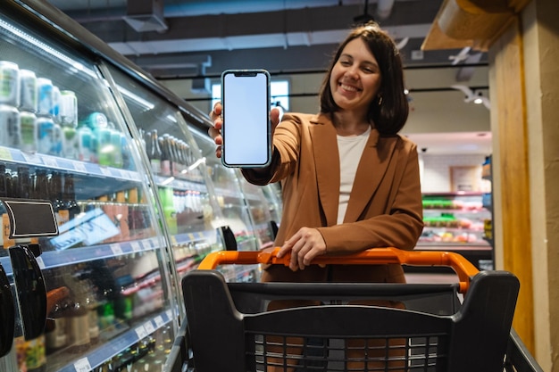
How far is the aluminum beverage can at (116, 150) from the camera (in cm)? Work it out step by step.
Edges: (115, 129), (118, 167)
Real size ≈ 19.9 cm
Size in pixels = √((118 - 115)² + (167 - 129)²) = 38 px
Focal length ≈ 460 px
Distance from the camera = focal length · real size / size in pixels = 460 · 19.9 / 38 = 240.9 cm
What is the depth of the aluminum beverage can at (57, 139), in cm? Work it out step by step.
Edges: (57, 123), (57, 156)
Real size ≈ 14.3 cm
Size in pixels = 156 - 123 = 33 px
Distance from the camera = focal length · real size / size in pixels = 460 · 14.3 / 33 = 199.3 cm
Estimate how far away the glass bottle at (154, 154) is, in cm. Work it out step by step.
Edges: (154, 129), (156, 172)
Real size ≈ 28.2 cm
Size in pixels = √((156 - 154)² + (172 - 129)²) = 43 px
Distance from the camera = focal length · real size / size in pixels = 460 · 28.2 / 43 = 301.7 cm
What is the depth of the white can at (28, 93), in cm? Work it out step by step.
Edges: (28, 70), (28, 111)
Real size ≈ 16.0 cm
Size in pixels = 111 - 70 = 41 px
Distance from the camera = focal length · real size / size in pixels = 460 · 16.0 / 41 = 179.5 cm
